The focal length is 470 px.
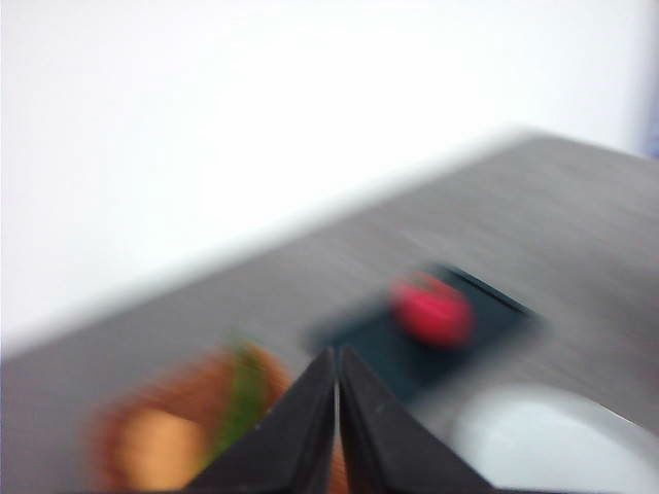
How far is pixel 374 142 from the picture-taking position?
89.7cm

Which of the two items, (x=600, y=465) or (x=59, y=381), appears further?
(x=59, y=381)

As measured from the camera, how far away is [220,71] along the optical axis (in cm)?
67.3

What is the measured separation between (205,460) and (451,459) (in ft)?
1.363

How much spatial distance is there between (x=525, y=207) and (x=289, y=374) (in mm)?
547

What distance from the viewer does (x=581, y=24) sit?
3.318 ft

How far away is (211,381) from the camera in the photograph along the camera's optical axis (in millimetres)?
521

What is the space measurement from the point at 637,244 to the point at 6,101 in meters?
0.893

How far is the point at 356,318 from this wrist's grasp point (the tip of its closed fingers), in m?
0.518

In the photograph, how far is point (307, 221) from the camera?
87.8 centimetres

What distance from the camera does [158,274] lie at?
0.756 m

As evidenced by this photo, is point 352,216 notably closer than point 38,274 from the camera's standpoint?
No

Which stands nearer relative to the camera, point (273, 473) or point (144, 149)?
point (273, 473)

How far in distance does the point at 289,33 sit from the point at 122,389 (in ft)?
1.789

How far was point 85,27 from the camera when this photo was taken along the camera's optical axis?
56.1 centimetres

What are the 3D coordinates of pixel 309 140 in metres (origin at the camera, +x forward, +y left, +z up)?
(0.816, 0.049, 0.187)

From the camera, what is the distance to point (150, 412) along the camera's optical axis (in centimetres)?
46.0

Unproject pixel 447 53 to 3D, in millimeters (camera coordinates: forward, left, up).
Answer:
(884, -207, 367)

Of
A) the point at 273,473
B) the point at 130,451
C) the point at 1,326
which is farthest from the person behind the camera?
the point at 1,326

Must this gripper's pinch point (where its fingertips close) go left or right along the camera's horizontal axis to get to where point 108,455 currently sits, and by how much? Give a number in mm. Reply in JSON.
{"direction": "left", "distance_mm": 212}

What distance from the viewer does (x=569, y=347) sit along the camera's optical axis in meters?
0.565

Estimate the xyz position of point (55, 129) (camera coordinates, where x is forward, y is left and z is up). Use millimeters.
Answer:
(590, 354, 149)

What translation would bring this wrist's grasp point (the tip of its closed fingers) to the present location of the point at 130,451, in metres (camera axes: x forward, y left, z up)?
(0.299, 0.187, -0.154)

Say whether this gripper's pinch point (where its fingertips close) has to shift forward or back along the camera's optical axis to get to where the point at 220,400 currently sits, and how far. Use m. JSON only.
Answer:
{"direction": "forward", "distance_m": 0.362}

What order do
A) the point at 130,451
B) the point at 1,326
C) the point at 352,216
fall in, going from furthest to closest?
the point at 352,216
the point at 1,326
the point at 130,451

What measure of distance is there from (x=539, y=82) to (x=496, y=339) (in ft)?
2.320

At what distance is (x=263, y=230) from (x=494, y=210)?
423mm
